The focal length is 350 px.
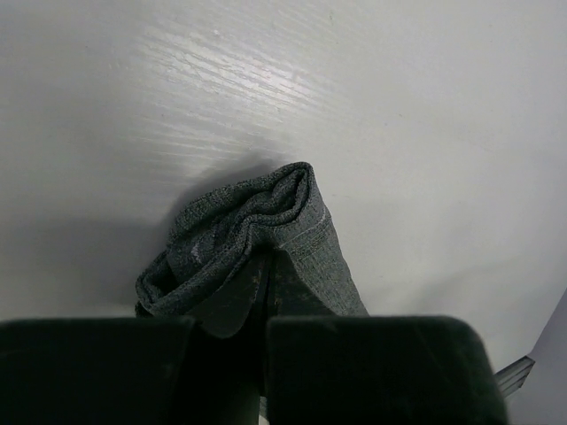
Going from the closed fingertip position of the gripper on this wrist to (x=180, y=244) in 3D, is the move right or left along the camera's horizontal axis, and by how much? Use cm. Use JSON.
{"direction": "left", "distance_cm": 3.4}

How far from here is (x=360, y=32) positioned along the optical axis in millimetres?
146

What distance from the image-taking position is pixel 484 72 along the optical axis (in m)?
0.210

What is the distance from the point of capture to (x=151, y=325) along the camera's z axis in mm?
34

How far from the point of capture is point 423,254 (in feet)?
0.846

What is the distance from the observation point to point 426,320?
0.034 m

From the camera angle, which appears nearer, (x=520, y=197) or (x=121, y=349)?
(x=121, y=349)

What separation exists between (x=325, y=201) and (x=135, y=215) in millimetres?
90

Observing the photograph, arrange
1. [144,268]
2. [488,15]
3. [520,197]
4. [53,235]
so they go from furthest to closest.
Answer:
[520,197] > [488,15] > [144,268] > [53,235]

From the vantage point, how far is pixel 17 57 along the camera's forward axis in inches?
3.47

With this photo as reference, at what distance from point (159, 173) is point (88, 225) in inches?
1.14

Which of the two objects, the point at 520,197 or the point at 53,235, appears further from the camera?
the point at 520,197

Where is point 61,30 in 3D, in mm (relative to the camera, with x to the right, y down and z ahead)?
(-60, -50, 91)

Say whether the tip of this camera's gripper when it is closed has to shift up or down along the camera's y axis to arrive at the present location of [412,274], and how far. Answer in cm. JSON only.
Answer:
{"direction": "down", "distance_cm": 2.7}

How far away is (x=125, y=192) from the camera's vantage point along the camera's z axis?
0.382 ft

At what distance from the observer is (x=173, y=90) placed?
0.113m

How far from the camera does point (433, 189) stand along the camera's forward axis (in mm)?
228

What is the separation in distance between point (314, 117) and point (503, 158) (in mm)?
201

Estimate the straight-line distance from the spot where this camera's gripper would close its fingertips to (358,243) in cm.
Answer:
7.3

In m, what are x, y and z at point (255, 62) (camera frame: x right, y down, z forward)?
(-0.011, -0.056, 0.125)

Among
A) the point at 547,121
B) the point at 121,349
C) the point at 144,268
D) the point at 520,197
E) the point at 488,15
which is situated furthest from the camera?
the point at 520,197

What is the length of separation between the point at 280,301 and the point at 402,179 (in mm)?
143

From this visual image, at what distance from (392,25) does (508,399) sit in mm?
850

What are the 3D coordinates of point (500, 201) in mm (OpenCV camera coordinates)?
(187, -14, 300)

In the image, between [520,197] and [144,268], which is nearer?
[144,268]

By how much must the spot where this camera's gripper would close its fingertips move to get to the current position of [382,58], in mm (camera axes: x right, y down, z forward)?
(50, -89, 10)

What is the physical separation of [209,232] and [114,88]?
0.192ft
